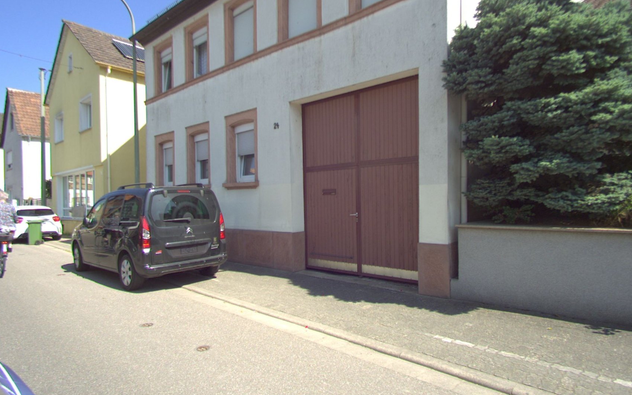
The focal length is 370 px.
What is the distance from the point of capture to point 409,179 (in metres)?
6.20

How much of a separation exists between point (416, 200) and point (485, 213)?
124 centimetres

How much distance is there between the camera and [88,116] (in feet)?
51.9

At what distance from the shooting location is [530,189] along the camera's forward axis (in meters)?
5.08

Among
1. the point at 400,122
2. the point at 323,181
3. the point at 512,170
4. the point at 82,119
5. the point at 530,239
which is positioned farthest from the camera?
the point at 82,119

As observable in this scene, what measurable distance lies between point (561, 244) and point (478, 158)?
141cm

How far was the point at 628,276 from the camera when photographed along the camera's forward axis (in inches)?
162

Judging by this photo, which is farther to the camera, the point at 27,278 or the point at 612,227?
the point at 27,278

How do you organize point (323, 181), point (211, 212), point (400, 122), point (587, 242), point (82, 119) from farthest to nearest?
point (82, 119) → point (323, 181) → point (211, 212) → point (400, 122) → point (587, 242)

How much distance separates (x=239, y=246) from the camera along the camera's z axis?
28.2 feet

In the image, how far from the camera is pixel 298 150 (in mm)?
7693

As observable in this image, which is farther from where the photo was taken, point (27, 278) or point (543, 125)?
point (27, 278)

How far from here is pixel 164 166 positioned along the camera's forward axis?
37.8ft

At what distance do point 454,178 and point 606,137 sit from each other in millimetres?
1833

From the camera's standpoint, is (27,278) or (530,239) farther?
(27,278)

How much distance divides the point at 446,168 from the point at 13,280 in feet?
27.4

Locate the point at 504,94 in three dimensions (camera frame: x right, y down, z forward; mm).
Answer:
(2543, -1357, 5081)

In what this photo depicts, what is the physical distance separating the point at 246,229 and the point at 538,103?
606 cm

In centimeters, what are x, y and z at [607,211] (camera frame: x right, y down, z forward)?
(337, 16, 441)

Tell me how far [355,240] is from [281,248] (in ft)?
5.37

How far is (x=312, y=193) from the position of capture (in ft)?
24.9

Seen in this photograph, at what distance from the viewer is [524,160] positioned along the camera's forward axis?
4.81 metres

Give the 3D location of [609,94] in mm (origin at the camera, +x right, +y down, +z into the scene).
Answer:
(3164, -1080, 4103)
